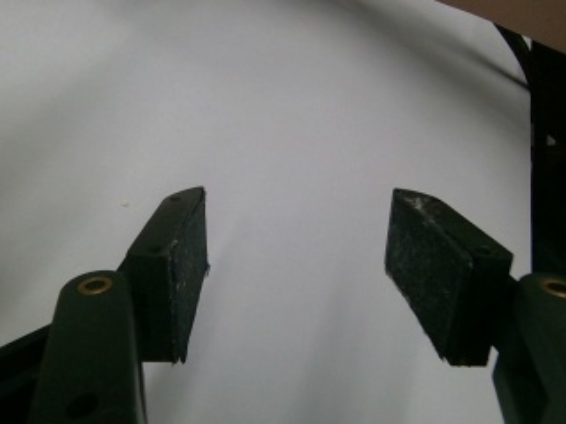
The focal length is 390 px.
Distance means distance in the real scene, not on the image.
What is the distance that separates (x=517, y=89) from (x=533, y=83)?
0.025 metres

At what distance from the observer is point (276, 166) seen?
207 mm

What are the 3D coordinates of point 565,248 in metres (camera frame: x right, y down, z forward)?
(0.212, 0.027, 0.301)

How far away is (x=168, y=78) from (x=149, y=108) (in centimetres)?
2.5

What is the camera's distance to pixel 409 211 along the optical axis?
0.095 metres

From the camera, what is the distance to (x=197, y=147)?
193mm

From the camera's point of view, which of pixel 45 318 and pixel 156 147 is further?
pixel 156 147

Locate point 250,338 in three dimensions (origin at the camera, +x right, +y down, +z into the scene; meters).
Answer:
(-0.014, 0.053, 0.161)

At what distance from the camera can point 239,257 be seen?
0.175 metres

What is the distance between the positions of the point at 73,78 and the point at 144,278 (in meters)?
0.157

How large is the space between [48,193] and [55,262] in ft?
0.101

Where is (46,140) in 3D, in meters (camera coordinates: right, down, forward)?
(-0.105, -0.032, 0.163)

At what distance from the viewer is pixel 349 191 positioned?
0.721 feet

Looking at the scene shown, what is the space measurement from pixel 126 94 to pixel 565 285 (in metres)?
0.190

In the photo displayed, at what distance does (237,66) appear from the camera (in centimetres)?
22.9

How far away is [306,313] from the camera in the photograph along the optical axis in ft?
0.577

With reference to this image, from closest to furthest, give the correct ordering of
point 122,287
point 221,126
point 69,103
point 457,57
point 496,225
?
1. point 122,287
2. point 69,103
3. point 221,126
4. point 496,225
5. point 457,57

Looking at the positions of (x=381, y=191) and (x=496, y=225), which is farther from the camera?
(x=496, y=225)

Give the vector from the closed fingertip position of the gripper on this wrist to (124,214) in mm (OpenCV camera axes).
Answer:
(-72, -1, 51)

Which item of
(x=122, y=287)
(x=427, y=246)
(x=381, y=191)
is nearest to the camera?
(x=122, y=287)

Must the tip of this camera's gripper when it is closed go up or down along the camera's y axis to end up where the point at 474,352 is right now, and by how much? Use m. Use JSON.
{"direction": "down", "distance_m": 0.027}

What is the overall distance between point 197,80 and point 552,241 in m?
0.283

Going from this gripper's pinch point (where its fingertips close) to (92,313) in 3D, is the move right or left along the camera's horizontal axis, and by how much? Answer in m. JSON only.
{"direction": "left", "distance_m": 0.034}

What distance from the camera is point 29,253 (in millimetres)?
141

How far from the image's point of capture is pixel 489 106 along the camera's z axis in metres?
0.316

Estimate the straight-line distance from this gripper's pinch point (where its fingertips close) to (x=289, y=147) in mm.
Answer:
111

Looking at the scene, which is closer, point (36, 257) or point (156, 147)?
point (36, 257)
